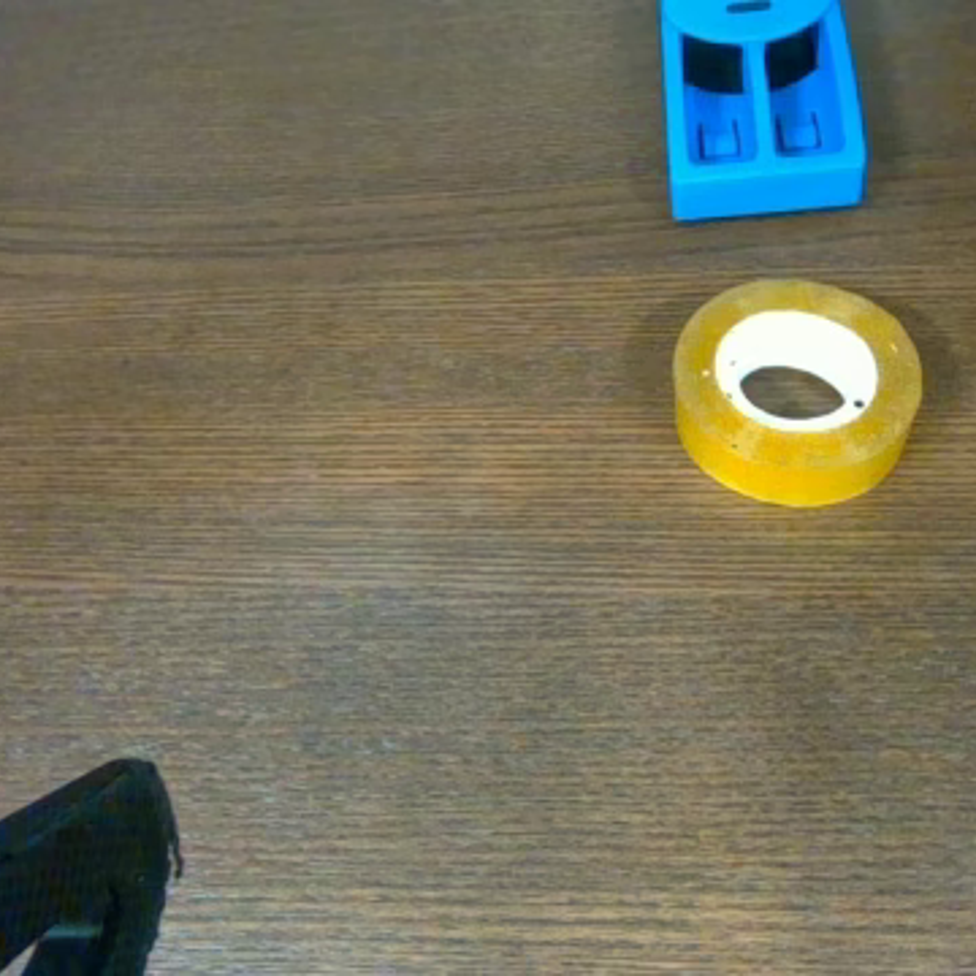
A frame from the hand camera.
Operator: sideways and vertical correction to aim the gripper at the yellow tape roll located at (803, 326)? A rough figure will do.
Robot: 5 centimetres to the right / 1 centimetre up
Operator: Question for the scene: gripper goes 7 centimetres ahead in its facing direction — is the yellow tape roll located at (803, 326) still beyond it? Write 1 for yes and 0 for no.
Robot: 1
